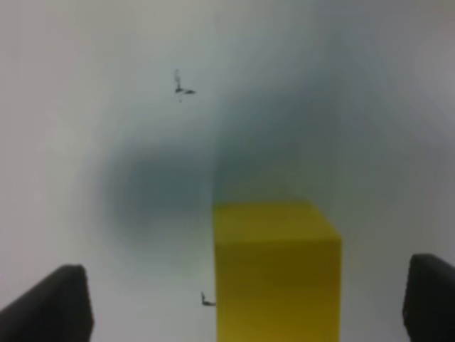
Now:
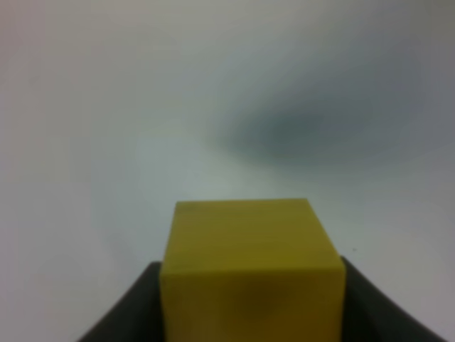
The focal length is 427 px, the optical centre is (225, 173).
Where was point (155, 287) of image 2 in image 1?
on the gripper
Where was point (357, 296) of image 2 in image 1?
on the gripper
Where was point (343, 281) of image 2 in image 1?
on the gripper
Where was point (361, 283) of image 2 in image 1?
on the gripper
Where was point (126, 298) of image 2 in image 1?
on the gripper
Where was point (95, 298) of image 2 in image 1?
out of view
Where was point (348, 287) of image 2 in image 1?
on the gripper
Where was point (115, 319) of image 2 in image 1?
on the gripper
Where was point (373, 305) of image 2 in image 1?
on the gripper
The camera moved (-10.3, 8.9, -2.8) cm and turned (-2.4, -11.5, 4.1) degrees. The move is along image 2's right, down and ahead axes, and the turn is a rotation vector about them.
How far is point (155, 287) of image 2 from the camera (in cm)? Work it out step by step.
Same point in image 1: it moves with the camera, so can't triangulate
Depth by eye ≈ 10.0 cm
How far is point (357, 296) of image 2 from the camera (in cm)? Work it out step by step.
Same point in image 1: it moves with the camera, so can't triangulate
Depth by eye ≈ 9.3 cm
